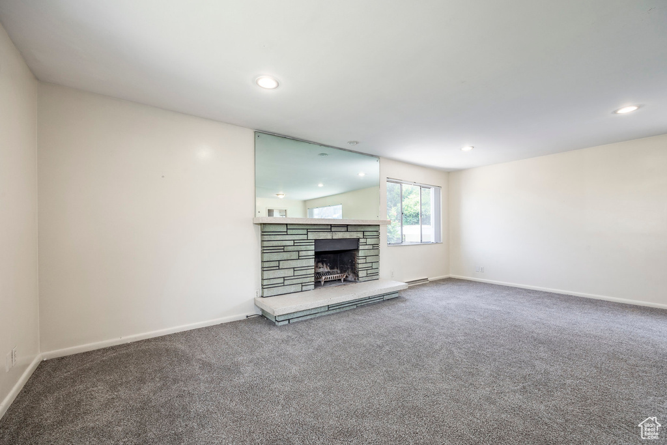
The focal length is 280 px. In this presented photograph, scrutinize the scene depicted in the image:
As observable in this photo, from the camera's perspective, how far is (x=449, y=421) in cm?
157

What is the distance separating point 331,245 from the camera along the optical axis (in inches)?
169

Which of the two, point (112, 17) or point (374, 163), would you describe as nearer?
point (112, 17)

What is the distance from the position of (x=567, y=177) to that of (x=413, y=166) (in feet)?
8.07

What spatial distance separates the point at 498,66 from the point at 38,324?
4.28 meters

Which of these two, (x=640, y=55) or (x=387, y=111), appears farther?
(x=387, y=111)

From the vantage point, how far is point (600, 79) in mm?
2330

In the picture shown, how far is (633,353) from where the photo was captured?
2443mm

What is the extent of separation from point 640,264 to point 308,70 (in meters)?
5.17

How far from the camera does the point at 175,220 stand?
2.97 metres

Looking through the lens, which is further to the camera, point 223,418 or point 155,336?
point 155,336

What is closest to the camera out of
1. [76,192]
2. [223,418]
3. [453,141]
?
[223,418]

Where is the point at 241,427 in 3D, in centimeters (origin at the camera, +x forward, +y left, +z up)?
(154, 51, -113)

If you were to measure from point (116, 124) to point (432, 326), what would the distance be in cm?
384

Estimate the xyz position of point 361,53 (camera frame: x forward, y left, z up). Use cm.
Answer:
(200, -20, 122)

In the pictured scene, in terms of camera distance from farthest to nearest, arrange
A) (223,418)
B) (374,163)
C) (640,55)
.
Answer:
1. (374,163)
2. (640,55)
3. (223,418)

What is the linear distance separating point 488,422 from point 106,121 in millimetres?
3828

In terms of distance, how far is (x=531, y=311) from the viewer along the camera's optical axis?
3662mm

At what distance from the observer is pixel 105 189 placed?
262cm

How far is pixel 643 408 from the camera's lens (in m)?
1.70

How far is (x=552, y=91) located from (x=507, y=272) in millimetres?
3658

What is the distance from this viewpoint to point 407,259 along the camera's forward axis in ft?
17.6

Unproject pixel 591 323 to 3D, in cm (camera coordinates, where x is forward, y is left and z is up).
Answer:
(319, -296, -116)
